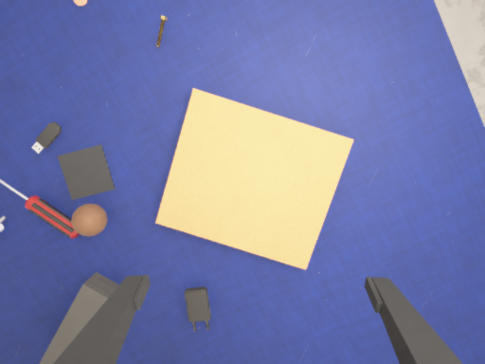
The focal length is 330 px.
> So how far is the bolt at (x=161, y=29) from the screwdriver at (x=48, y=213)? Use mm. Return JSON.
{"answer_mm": 280}
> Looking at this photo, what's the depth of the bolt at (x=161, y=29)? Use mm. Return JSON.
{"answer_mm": 412}
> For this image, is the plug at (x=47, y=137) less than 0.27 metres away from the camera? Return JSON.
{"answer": false}
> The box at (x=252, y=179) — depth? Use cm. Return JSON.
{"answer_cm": 41.7}
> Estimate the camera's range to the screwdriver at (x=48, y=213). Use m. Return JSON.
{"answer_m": 0.438}
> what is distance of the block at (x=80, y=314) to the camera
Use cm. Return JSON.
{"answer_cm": 44.1}
